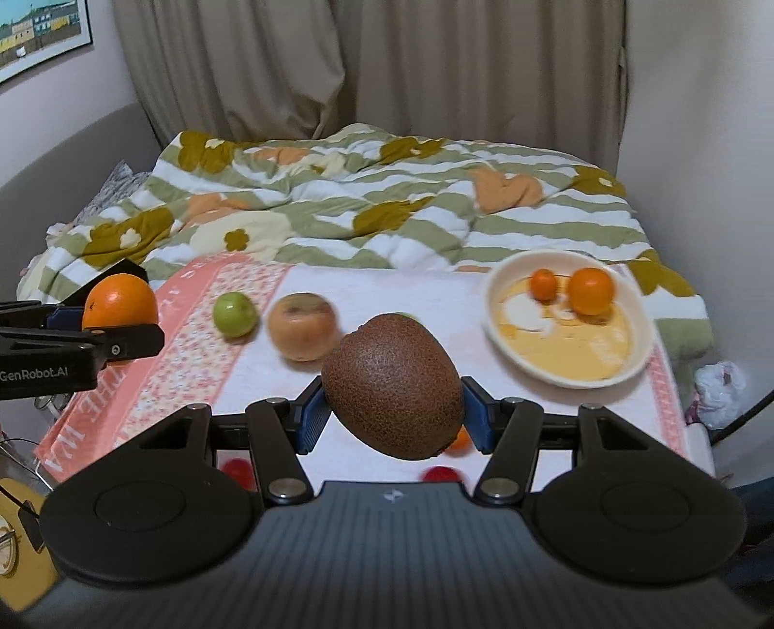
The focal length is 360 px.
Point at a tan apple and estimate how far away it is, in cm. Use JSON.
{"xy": [303, 326], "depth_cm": 32.9}
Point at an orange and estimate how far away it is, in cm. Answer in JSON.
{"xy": [120, 302], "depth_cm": 15.4}
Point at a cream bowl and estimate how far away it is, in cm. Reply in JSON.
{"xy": [639, 355], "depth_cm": 30.4}
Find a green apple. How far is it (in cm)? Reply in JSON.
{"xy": [235, 313], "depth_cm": 37.4}
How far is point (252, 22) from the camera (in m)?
1.016
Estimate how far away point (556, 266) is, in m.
0.418
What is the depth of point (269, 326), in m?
0.341
